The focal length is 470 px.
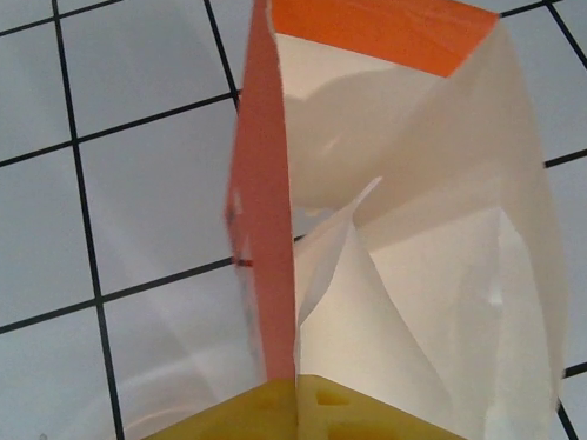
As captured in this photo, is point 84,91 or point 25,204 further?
point 84,91

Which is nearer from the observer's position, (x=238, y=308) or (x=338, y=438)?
(x=338, y=438)

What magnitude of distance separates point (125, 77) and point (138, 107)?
2.5 centimetres

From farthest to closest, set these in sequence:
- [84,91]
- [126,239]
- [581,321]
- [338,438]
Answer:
[84,91] > [126,239] > [581,321] > [338,438]

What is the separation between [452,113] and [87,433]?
0.794ft

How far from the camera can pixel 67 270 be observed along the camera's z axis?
247 millimetres

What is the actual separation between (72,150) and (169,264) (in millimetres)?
97

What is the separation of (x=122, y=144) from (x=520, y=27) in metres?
0.25

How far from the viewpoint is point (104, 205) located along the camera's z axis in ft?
0.85

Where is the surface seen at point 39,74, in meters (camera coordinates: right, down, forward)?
(-0.163, -0.093, 0.295)

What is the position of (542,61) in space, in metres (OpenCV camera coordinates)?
(0.146, -0.092, 0.274)

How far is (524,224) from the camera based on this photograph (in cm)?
23.0

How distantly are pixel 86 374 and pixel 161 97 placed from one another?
163 mm

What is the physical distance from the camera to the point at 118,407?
221 millimetres

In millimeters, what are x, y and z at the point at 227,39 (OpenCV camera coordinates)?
(-42, -114, 294)

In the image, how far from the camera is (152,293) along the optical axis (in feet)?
0.79

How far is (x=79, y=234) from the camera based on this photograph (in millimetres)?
254

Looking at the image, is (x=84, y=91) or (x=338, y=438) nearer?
(x=338, y=438)

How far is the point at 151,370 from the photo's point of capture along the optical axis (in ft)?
0.74

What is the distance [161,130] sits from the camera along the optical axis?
0.27 meters

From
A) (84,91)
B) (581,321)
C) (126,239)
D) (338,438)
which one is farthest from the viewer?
(84,91)

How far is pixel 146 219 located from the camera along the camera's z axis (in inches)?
10.04

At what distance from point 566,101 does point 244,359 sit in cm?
22.6
